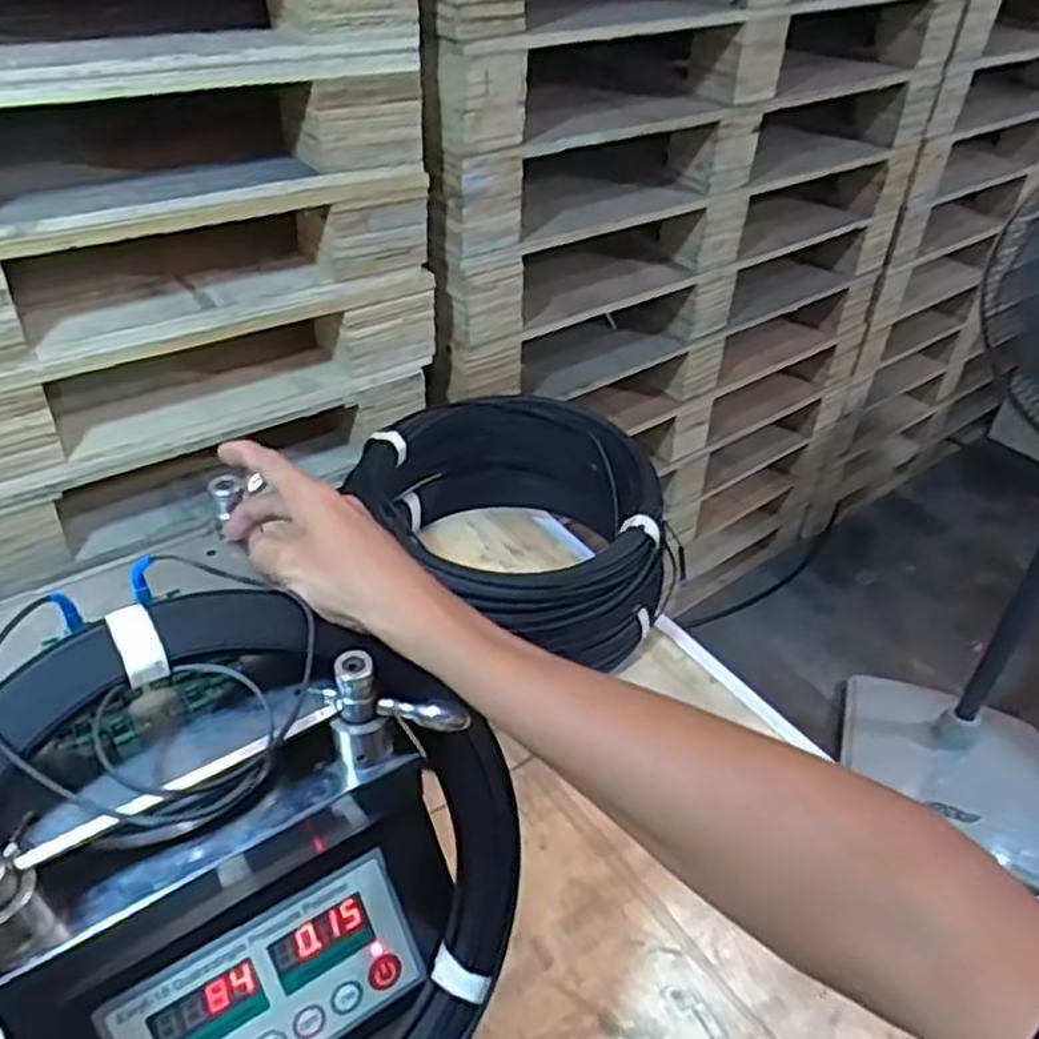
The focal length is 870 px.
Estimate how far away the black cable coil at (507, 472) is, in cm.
84.5
